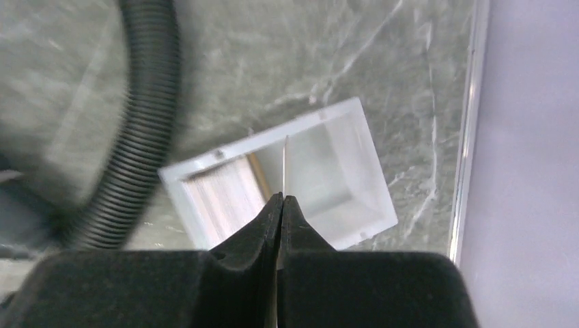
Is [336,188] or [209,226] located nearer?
[209,226]

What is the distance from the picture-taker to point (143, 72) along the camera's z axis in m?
0.247

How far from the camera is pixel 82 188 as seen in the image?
278 mm

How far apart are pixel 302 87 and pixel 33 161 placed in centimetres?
26.2

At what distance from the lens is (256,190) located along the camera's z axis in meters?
0.259

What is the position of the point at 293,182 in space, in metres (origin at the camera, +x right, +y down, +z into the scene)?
(-0.001, 0.022, 0.322)

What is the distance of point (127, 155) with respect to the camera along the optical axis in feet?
0.813

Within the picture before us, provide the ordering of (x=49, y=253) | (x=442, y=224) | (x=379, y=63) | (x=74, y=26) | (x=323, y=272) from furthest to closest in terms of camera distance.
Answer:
(x=442, y=224), (x=379, y=63), (x=74, y=26), (x=49, y=253), (x=323, y=272)

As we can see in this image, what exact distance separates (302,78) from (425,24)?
0.531 feet

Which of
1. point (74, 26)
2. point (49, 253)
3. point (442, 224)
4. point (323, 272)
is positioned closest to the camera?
point (323, 272)

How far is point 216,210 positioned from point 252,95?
0.404 ft

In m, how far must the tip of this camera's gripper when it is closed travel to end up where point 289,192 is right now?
0.173

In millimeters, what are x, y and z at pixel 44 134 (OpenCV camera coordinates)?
(-228, -26, 266)

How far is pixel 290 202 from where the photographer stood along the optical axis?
0.128 m

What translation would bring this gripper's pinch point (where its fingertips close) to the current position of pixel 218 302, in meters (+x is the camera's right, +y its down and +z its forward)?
(-0.005, 0.000, -0.109)

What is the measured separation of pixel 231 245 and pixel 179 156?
236 mm

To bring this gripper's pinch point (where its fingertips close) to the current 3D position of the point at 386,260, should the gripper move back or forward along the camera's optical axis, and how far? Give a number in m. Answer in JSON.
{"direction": "back", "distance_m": 0.117}

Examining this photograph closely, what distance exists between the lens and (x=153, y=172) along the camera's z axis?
0.254 meters

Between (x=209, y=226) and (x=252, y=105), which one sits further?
(x=252, y=105)

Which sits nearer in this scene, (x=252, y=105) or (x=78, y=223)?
(x=78, y=223)

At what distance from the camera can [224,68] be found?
0.296 meters

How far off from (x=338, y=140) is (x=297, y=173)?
5.8 centimetres

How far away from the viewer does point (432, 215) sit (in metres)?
0.372

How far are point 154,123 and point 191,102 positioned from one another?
5.4cm

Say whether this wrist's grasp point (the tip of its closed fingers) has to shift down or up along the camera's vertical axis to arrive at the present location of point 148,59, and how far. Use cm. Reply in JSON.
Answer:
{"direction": "up", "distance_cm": 10.4}

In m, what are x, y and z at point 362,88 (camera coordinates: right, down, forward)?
(0.076, -0.083, 0.332)

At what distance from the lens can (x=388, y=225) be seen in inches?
10.46
